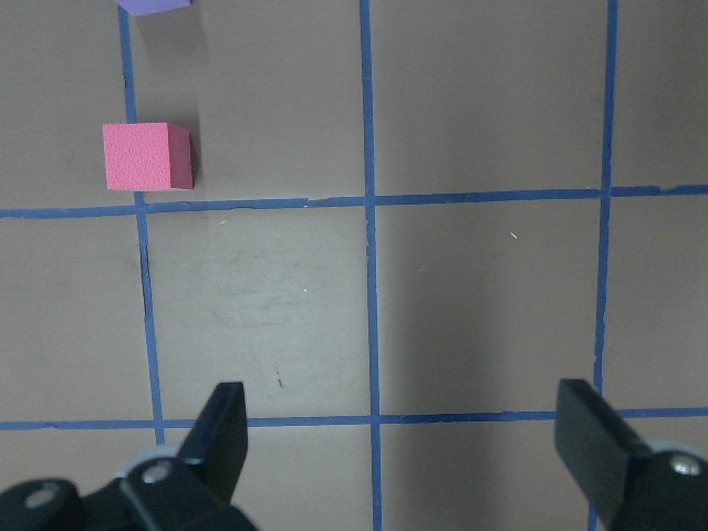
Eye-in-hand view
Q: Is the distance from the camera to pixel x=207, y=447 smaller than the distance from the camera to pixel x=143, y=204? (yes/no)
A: yes
